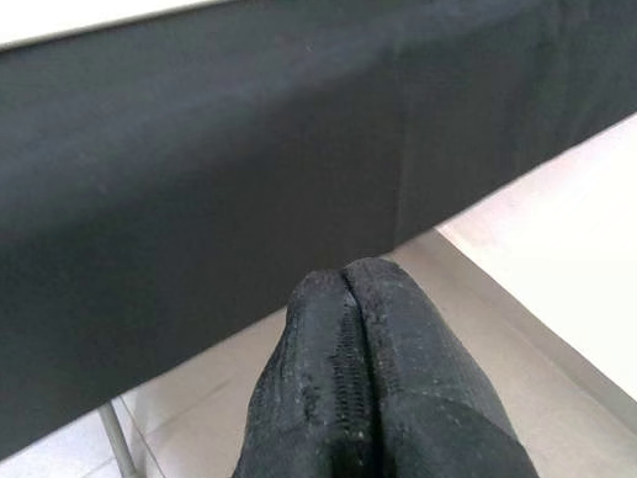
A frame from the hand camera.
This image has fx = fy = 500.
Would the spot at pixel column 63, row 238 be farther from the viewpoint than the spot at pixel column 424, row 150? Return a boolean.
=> False
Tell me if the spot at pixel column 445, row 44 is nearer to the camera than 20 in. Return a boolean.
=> True
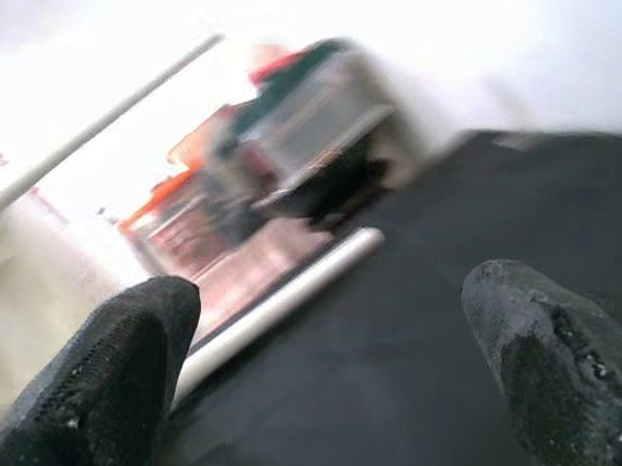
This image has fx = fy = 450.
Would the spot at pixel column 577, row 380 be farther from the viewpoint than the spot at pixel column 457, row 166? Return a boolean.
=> False
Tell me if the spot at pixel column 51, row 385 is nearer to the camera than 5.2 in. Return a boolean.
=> True
